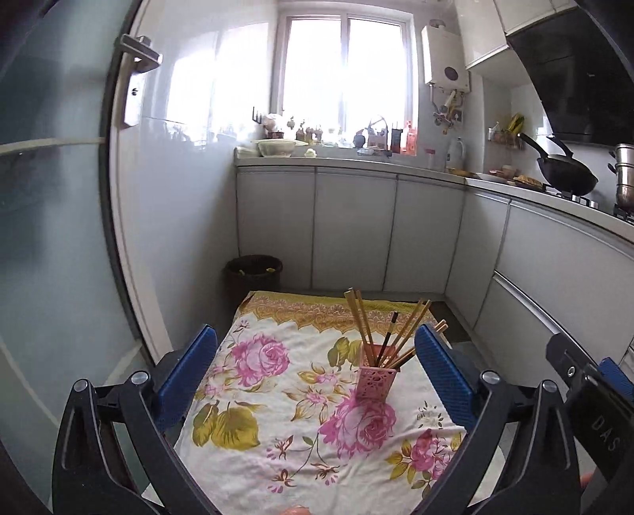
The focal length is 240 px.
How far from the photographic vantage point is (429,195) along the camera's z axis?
3.751 feet

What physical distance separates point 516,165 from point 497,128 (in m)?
0.296

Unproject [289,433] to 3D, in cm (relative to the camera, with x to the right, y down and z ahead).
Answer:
(-5.0, 31.7, 36.1)

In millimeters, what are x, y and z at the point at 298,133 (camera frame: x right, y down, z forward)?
(-130, -889, 1568)

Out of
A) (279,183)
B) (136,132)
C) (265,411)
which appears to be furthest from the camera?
(279,183)

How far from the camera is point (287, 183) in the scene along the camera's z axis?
115.1 cm

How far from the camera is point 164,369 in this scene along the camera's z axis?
0.073 m

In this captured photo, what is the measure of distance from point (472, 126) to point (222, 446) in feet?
6.711

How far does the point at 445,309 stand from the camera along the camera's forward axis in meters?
1.311

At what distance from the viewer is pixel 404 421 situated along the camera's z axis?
383mm

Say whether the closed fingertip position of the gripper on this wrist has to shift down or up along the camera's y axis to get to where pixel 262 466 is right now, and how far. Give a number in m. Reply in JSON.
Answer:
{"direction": "down", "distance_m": 0.306}

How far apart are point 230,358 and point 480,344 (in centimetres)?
106.3

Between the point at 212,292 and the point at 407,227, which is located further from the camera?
the point at 407,227

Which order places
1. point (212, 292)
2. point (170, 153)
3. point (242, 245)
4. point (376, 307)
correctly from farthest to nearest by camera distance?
point (242, 245)
point (212, 292)
point (376, 307)
point (170, 153)

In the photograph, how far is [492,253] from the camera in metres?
0.893

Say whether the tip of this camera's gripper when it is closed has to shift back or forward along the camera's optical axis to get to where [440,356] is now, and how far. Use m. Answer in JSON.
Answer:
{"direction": "back", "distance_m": 0.044}

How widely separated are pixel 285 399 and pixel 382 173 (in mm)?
1051

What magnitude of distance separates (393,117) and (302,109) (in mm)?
687

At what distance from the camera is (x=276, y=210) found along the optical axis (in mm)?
1202

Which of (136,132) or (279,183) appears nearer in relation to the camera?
(136,132)

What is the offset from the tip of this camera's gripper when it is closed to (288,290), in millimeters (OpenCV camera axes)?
(-161, 140, 1236)

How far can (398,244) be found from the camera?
4.083ft

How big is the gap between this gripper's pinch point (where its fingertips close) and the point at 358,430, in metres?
0.381

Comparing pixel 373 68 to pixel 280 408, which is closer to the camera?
pixel 280 408

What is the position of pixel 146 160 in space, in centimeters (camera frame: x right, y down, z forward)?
(-42.3, -24.6, 46.0)

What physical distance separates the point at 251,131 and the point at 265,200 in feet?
1.597

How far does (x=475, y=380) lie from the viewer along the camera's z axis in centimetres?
6.6
